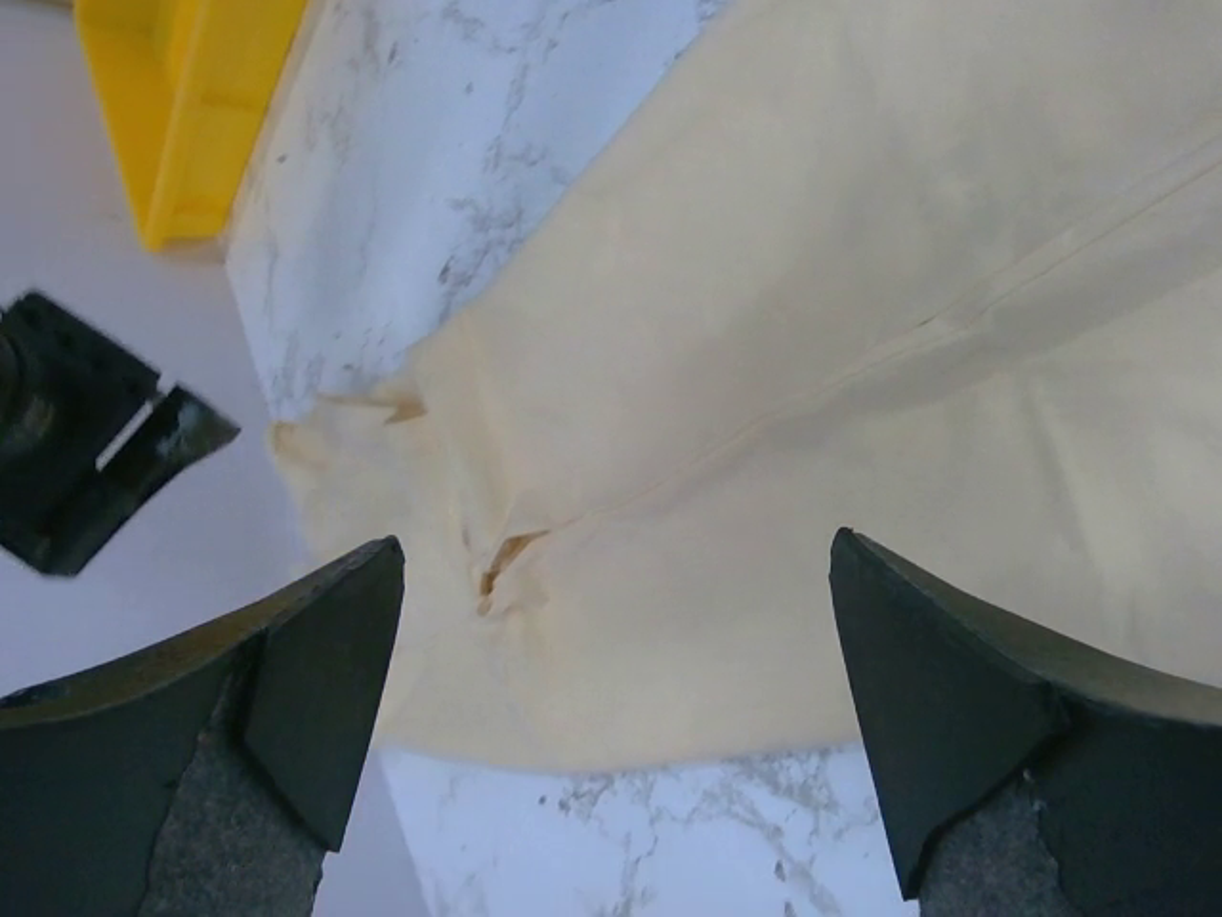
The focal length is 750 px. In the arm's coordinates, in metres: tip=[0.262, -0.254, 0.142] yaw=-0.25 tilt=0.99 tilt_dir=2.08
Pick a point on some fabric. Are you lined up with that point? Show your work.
Fabric: pixel (884, 277)
Going straight down, the gripper lands at: (918, 453)
Offset right in the image ≈ -0.016 m
Offset up in the image ≈ 0.054 m
Image right, in the arm's axes = (cos(yaw), sin(yaw)) = (cos(-0.25), sin(-0.25)) = (0.969, -0.247)
Image up, in the arm's axes = (-sin(yaw), cos(yaw)) = (0.247, 0.969)
Move = offset right × image right + offset up × image up = -0.016 × (0.969, -0.247) + 0.054 × (0.247, 0.969) = (-0.002, 0.056) m
Goal = tip + move = (0.262, -0.254) + (-0.002, 0.056) = (0.260, -0.198) m
Distance to move = √((-0.002)² + 0.056²) = 0.056 m
Lined up (within 0.02 m)? 0.056 ≥ 0.02, so no
